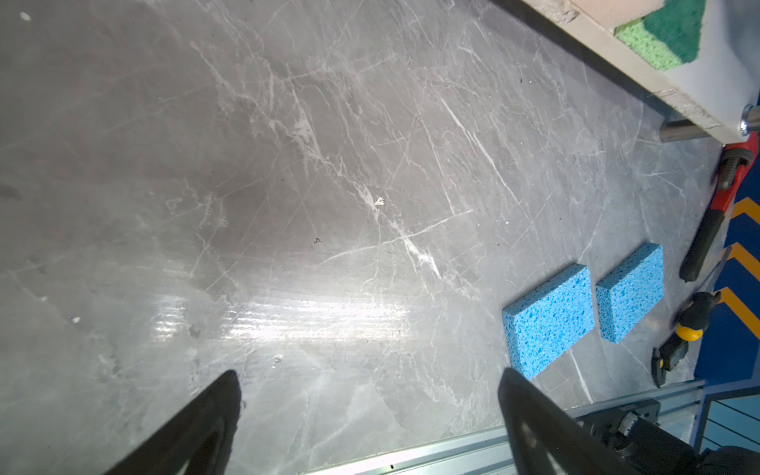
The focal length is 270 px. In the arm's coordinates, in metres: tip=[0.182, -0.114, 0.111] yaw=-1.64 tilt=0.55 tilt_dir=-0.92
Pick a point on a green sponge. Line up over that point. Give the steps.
Green sponge: at (663, 35)
Going straight down, the gripper lands at: (311, 296)
Gap right in the image ≈ 0.223 m
Gap up in the image ≈ 0.164 m
Image right, in the arm's axes = (cos(yaw), sin(yaw)) = (cos(-1.64), sin(-1.64)) = (-0.069, -0.998)
Image up, in the arm's axes = (-sin(yaw), cos(yaw)) = (0.998, -0.069)
Move = gap right × image right + gap up × image up = 0.223 × (-0.069, -0.998) + 0.164 × (0.998, -0.069) = (0.148, -0.234) m
New position = tip + move = (0.182, -0.114) + (0.148, -0.234) = (0.330, -0.348) m
Length of the move = √(0.148² + (-0.234)²) = 0.277 m
Lined up before the move (within 0.02 m)? 0.277 ≥ 0.02, so no
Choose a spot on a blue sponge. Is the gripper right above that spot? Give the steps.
Blue sponge: at (550, 319)
Going straight down, the gripper lands at: (311, 296)
Gap right in the image ≈ 0.239 m
Gap up in the image ≈ -0.054 m
Image right, in the arm's axes = (cos(yaw), sin(yaw)) = (cos(-1.64), sin(-1.64)) = (-0.069, -0.998)
Image up, in the arm's axes = (-sin(yaw), cos(yaw)) = (0.998, -0.069)
Move = gap right × image right + gap up × image up = 0.239 × (-0.069, -0.998) + (-0.054) × (0.998, -0.069) = (-0.070, -0.235) m
New position = tip + move = (0.182, -0.114) + (-0.070, -0.235) = (0.112, -0.349) m
Length of the move = √((-0.070)² + (-0.235)²) = 0.245 m
Lined up (within 0.02 m)? 0.245 ≥ 0.02, so no
